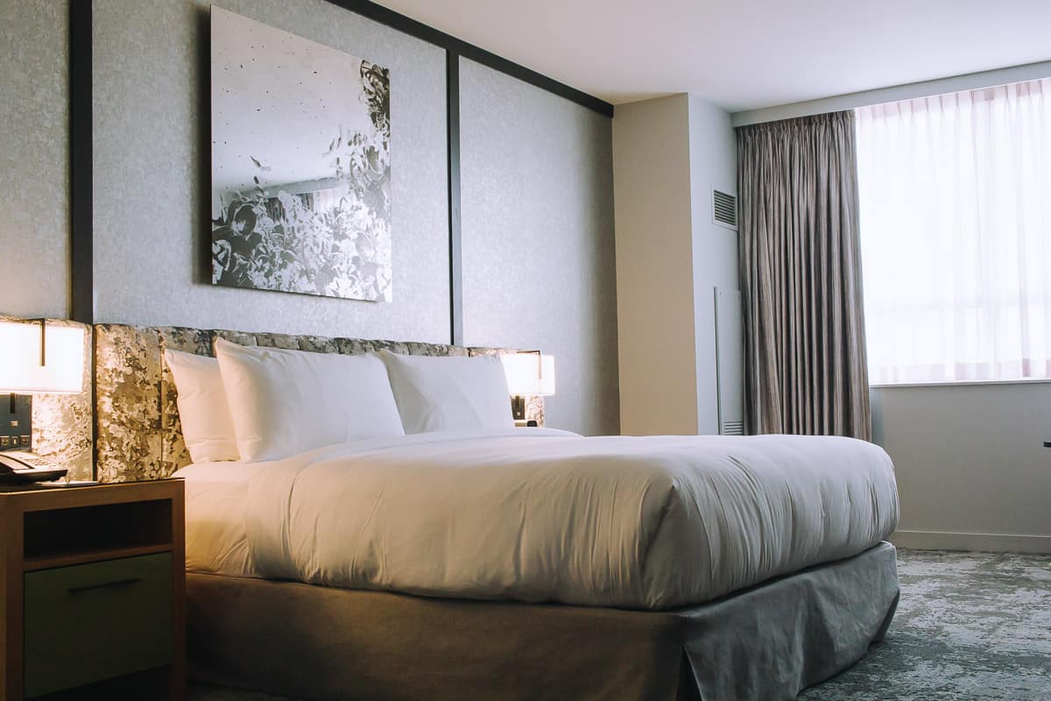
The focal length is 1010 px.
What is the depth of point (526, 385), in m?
5.12
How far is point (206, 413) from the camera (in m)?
3.42
